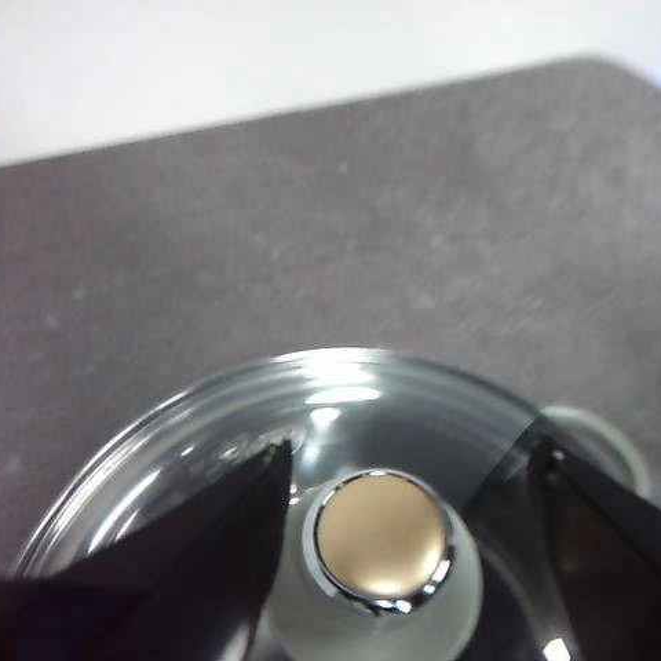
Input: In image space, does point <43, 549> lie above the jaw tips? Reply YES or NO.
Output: NO
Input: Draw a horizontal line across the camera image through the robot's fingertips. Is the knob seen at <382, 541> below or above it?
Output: below
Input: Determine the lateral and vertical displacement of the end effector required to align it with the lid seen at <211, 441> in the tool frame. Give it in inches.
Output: 3.5 inches left, then 2.7 inches down
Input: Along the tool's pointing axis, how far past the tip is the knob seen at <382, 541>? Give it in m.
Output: 0.038 meters
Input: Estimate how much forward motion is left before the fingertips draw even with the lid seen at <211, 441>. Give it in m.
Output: 0.125 meters
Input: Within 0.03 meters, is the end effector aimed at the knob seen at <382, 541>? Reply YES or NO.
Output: NO
